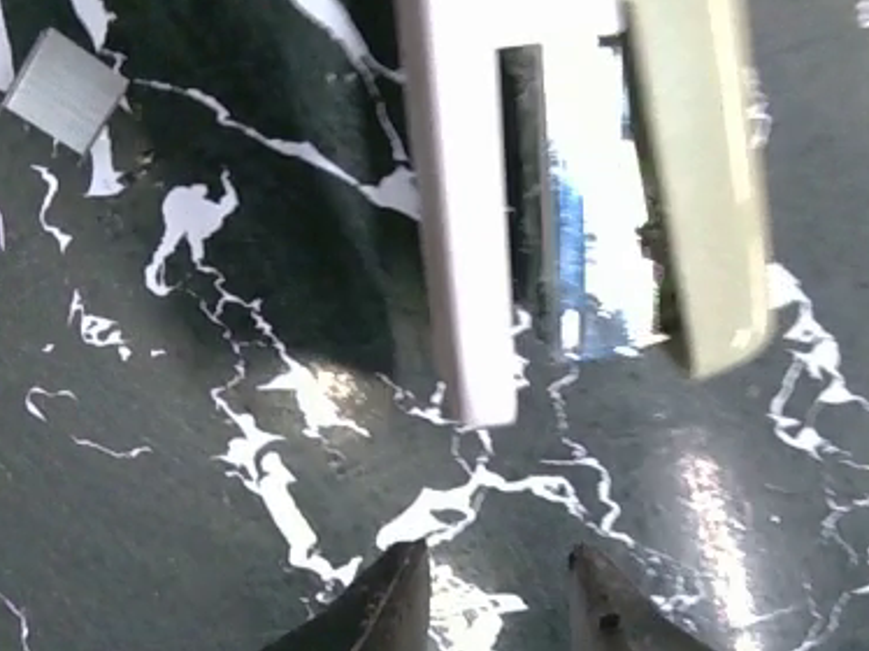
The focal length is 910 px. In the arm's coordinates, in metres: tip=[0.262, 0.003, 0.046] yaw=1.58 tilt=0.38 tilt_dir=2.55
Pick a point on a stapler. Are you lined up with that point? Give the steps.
Stapler: pixel (575, 24)
Going straight down, the gripper lands at: (453, 438)
Error right in the image ≈ 0.014 m
Error up in the image ≈ 0.079 m
Image right, in the arm's axes = (cos(yaw), sin(yaw)) = (cos(1.58), sin(1.58)) = (-0.009, 1.000)
Image up, in the arm's axes = (-sin(yaw), cos(yaw)) = (-1.000, -0.009)
Move = error right · image right + error up · image up = 0.014 · (-0.009, 1.000) + 0.079 · (-1.000, -0.009) = (-0.079, 0.013) m
Target = tip + move = (0.262, 0.003) + (-0.079, 0.013) = (0.183, 0.016) m
Length of the move = √((-0.079)² + 0.013²) = 0.080 m
Lined up (within 0.02 m)? 0.080 ≥ 0.02, so no
